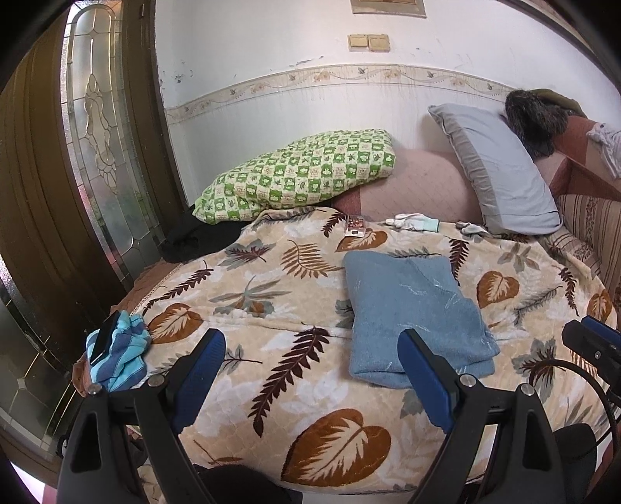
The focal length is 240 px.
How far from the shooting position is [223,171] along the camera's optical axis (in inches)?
46.00

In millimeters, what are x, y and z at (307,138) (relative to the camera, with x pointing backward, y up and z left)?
(-913, 548, 8)

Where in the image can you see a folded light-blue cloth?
(415,306)

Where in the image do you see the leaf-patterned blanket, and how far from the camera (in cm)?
(272, 295), 51.2 cm

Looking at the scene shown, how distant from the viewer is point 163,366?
358 mm

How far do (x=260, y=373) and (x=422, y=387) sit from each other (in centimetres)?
32.2

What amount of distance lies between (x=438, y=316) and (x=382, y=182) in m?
0.533

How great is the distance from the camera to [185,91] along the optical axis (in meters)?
0.896

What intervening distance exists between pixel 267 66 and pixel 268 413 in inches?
48.93

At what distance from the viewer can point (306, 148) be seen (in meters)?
0.765

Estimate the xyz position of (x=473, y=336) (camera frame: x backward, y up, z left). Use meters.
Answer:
(-0.297, -0.110, -0.257)

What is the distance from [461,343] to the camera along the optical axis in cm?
29.4

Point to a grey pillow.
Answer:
[501,171]

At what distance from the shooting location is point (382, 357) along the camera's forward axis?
29.6 centimetres

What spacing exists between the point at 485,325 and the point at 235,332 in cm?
45.1

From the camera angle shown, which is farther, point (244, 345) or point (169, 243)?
point (169, 243)

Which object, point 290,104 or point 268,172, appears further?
point 290,104

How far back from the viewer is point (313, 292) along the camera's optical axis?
20.14 inches

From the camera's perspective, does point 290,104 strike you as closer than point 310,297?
No

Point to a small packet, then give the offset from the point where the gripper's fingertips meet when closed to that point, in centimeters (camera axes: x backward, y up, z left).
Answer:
[355,227], offset (-58.6, 15.5, -14.2)

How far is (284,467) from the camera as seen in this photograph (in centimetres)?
23.7

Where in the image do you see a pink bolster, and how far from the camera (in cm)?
(419, 190), 71.2 cm

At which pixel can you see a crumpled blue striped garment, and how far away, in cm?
[117,355], 30.6 cm
